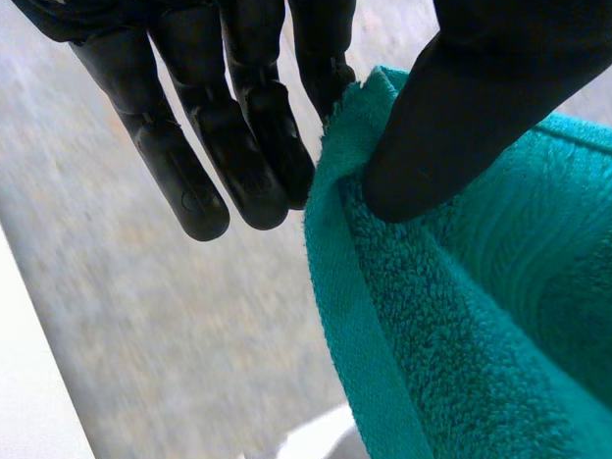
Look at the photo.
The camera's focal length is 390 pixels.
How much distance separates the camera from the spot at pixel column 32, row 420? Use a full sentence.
The photo places the spot at pixel column 32, row 420 at a depth of 55.1 cm.
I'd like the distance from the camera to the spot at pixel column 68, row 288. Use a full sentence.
The distance from the camera to the spot at pixel column 68, row 288 is 61.6 cm.
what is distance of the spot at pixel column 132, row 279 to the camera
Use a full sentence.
The camera is separated from the spot at pixel column 132, row 279 by 63.1 cm.
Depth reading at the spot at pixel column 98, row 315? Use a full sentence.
The spot at pixel column 98, row 315 appears at a camera distance of 61.9 cm.
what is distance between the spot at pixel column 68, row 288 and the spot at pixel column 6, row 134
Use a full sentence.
The estimated distance from the spot at pixel column 6, row 134 to the spot at pixel column 68, row 288 is 27.0 cm.
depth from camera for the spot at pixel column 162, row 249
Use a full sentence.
By my estimate, the spot at pixel column 162, row 249 is 64.2 cm from the camera.
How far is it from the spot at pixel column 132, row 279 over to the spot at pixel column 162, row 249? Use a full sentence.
A straight line from the spot at pixel column 132, row 279 to the spot at pixel column 162, row 249 would be 6.7 cm long.
